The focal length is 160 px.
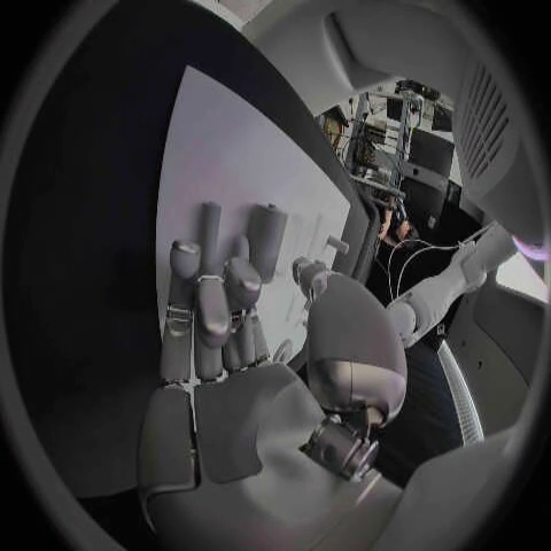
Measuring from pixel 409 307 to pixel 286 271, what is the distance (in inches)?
13.85

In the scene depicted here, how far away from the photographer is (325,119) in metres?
1.05

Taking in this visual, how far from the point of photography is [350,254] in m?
0.55

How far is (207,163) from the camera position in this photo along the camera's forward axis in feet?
0.34

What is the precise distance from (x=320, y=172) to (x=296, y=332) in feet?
0.96

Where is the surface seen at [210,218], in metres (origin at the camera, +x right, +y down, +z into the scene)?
(-0.047, -0.033, 0.107)

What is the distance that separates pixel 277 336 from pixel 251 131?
275mm

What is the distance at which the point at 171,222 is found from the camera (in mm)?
100

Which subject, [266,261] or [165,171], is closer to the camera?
[165,171]

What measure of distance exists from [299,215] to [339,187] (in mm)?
143

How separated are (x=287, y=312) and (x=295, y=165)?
205 millimetres

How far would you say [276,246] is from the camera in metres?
0.14

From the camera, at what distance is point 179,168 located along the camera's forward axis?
0.294 ft

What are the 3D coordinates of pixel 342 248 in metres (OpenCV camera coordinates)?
(0.132, -0.039, 0.278)

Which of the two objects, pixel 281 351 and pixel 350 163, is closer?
pixel 281 351

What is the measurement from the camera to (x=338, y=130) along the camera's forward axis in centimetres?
114.7

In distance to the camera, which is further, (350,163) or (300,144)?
(350,163)

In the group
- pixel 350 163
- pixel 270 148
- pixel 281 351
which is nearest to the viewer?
pixel 270 148

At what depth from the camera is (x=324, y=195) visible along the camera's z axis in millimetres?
241

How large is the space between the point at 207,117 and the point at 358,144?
1232mm

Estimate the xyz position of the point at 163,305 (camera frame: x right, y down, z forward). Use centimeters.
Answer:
(-9.6, 2.3, 11.5)

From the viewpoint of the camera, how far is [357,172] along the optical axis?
107.6 cm

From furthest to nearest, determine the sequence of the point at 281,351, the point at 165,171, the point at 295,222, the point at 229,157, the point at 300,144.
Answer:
the point at 281,351 > the point at 295,222 > the point at 300,144 > the point at 229,157 > the point at 165,171
